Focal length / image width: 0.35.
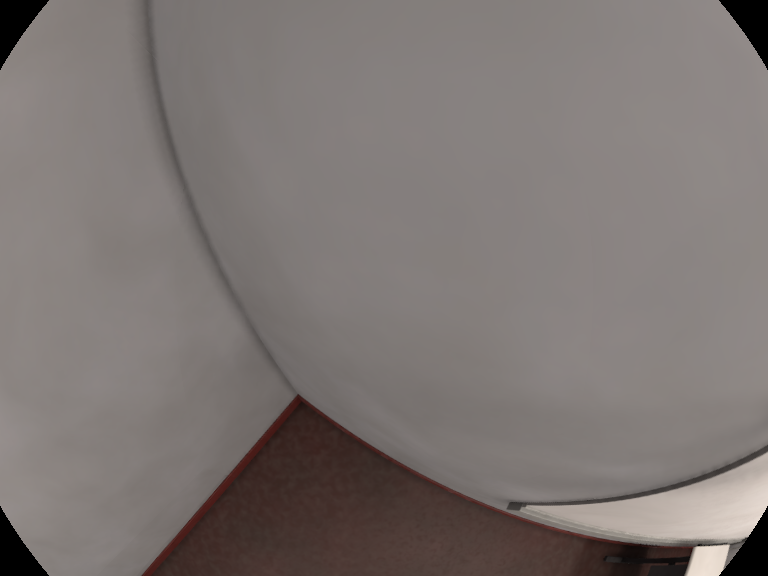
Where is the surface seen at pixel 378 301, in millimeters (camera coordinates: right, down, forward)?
(-6, 14, 283)

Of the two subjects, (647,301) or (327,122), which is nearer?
(647,301)

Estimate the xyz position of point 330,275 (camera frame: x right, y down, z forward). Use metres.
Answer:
(-0.062, -0.014, 0.304)

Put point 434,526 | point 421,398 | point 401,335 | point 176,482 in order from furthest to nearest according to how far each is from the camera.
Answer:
point 434,526
point 176,482
point 421,398
point 401,335

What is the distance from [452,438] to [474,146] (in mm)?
510

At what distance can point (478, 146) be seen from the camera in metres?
0.127

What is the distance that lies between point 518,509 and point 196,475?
1292 millimetres

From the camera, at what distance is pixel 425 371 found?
1.078ft

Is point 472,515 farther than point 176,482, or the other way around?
point 472,515

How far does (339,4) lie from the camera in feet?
0.315

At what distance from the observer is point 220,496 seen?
0.948 meters

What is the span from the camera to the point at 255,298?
1.857 feet

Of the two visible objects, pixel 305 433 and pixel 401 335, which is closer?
pixel 401 335

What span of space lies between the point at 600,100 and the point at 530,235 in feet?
0.299

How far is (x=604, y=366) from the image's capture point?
0.528 feet

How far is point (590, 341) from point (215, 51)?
0.442m

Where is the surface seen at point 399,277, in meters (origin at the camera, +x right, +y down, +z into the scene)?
(0.014, -0.009, 0.238)

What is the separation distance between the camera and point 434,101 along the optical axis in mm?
122

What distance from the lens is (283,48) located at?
0.135 m

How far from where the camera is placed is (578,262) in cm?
13.3

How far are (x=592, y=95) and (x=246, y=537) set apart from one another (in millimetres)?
1788

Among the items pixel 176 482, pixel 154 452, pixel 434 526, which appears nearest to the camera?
pixel 154 452

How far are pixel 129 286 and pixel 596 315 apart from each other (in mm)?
727
